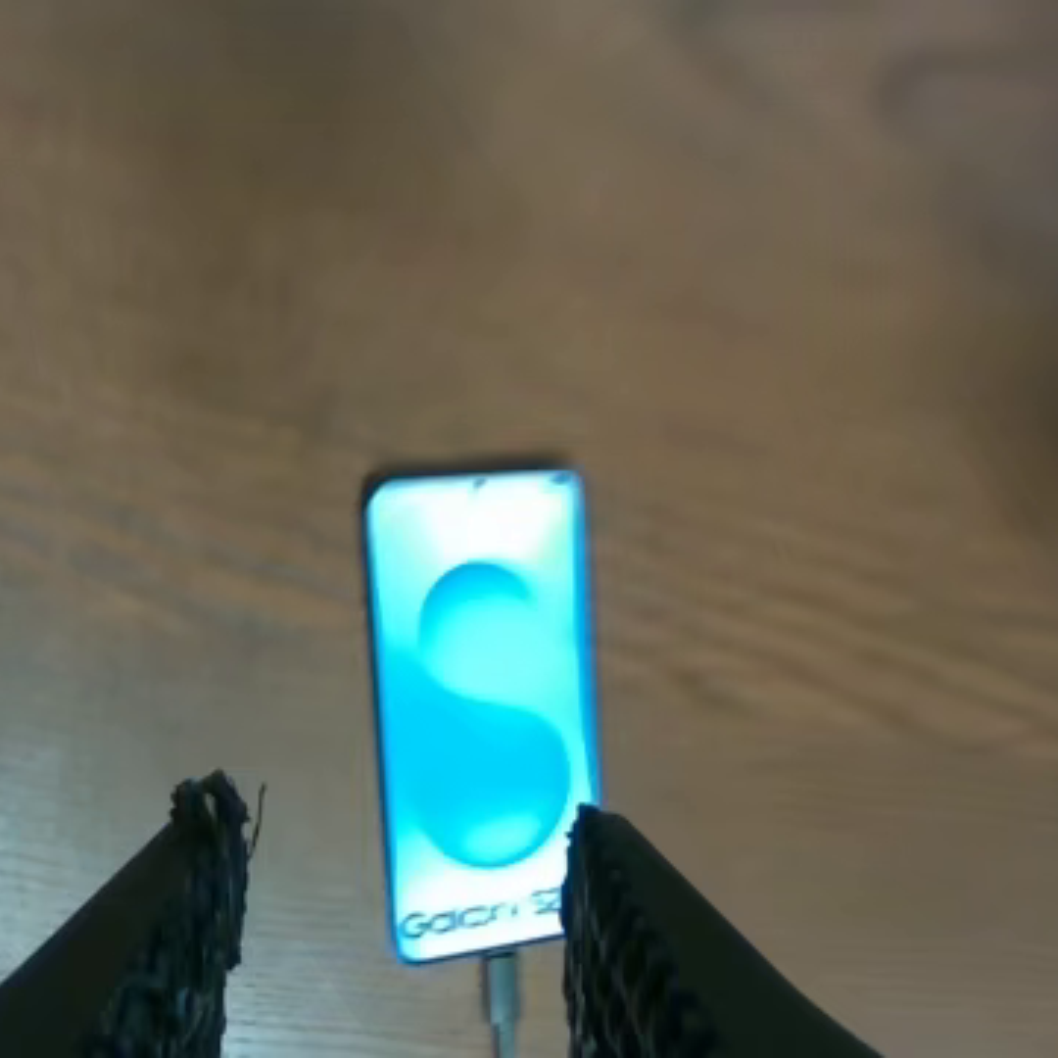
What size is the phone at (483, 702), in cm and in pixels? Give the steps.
Physical size: about 15.9 cm
Edges: (470, 473), (498, 948)
Size in the image = sqrt((498 - 470)^2 + (948 - 473)^2) = 476 px
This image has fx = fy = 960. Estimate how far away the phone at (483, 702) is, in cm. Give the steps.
Distance from the camera = focal length * physical size / size in the image = 960 * 15.9 / 476 = 32.1 cm
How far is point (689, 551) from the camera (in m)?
0.347
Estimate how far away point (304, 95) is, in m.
0.309
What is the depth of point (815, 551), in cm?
36.3
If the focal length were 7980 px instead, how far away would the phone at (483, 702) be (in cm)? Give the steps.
Distance from the camera = focal length * physical size / size in the image = 7980 * 15.9 / 476 = 266.6 cm
